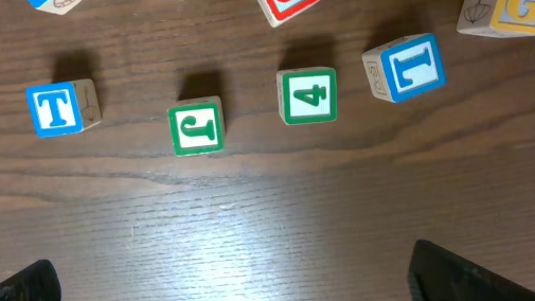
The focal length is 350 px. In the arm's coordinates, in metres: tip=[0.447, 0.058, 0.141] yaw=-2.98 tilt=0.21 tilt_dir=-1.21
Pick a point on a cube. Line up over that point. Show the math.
Cube: pixel (404, 66)
Where the gripper would land: (233, 158)
Error right in the image: about 0.094 m
Error up in the image: about 0.062 m
Image right, in the arm's axes = (cos(yaw), sin(yaw)) = (cos(-2.98), sin(-2.98)) = (-0.987, -0.161)
Image up, in the arm's axes = (-sin(yaw), cos(yaw)) = (0.161, -0.987)
Move = error right * image right + error up * image up = 0.094 * (-0.987, -0.161) + 0.062 * (0.161, -0.987) = (-0.083, -0.076) m
Goal = tip + move = (0.447, 0.058) + (-0.083, -0.076) = (0.364, -0.018) m
Distance to move = sqrt((-0.083)^2 + (-0.076)^2) = 0.113 m
Lined up to begin with (within 0.02 m)? 0.113 >= 0.02, so no
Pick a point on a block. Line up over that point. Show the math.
Block: pixel (63, 102)
Where the gripper would land: (233, 158)
Error right in the image: about -0.101 m
Error up in the image: about 0.040 m
Image right, in the arm's axes = (cos(yaw), sin(yaw)) = (cos(-2.98), sin(-2.98)) = (-0.987, -0.161)
Image up, in the arm's axes = (-sin(yaw), cos(yaw)) = (0.161, -0.987)
Move = error right * image right + error up * image up = -0.101 * (-0.987, -0.161) + 0.040 * (0.161, -0.987) = (0.106, -0.023) m
Goal = tip + move = (0.447, 0.058) + (0.106, -0.023) = (0.553, 0.035) m
Distance to move = sqrt(0.106^2 + (-0.023)^2) = 0.108 m
Lined up to begin with (within 0.02 m)? 0.108 >= 0.02, so no
